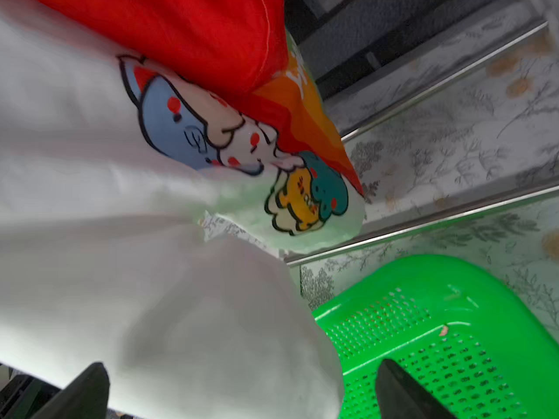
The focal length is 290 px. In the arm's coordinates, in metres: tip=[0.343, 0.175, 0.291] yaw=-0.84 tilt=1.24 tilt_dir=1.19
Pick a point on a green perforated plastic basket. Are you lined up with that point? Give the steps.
Green perforated plastic basket: at (494, 369)
Where the gripper would land if lowered vertically: (508, 395)
Offset right in the picture: about -0.003 m
Offset up in the picture: about 0.019 m
Picture right, in the arm's axes = (cos(yaw), sin(yaw)) = (cos(-0.84), sin(-0.84)) = (0.667, -0.745)
Picture up, in the arm's axes = (-sin(yaw), cos(yaw)) = (0.745, 0.667)
Move = offset right * picture right + offset up * picture up = -0.003 * (0.667, -0.745) + 0.019 * (0.745, 0.667) = (0.012, 0.015) m
New position = tip + move = (0.343, 0.175) + (0.012, 0.015) = (0.355, 0.190) m
Distance to move = sqrt(0.012^2 + 0.015^2) = 0.019 m
Lined up (within 0.02 m)? 0.019 < 0.02, so yes
